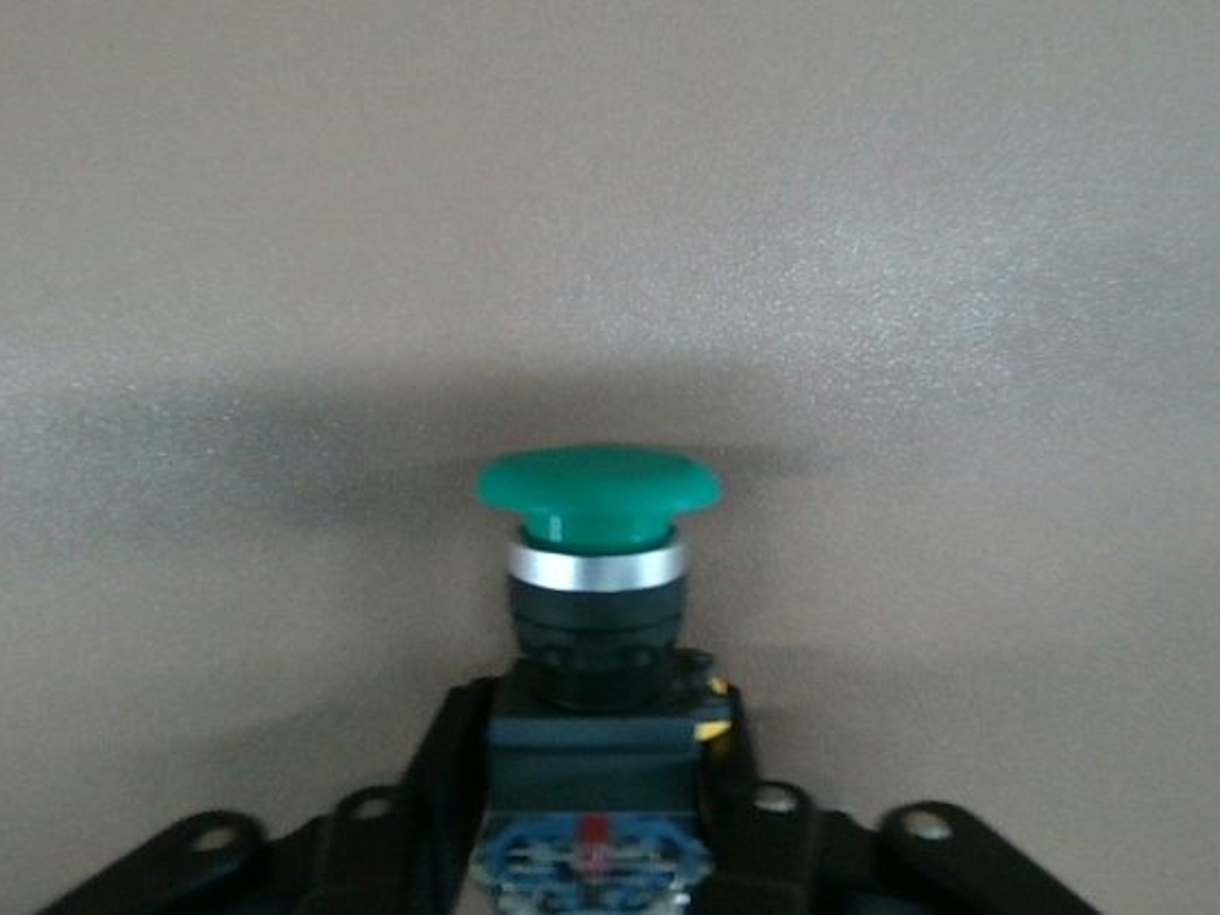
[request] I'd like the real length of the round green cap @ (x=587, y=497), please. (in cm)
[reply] Approximately 3.8cm.
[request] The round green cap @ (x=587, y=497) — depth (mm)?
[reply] Approximately 132mm.
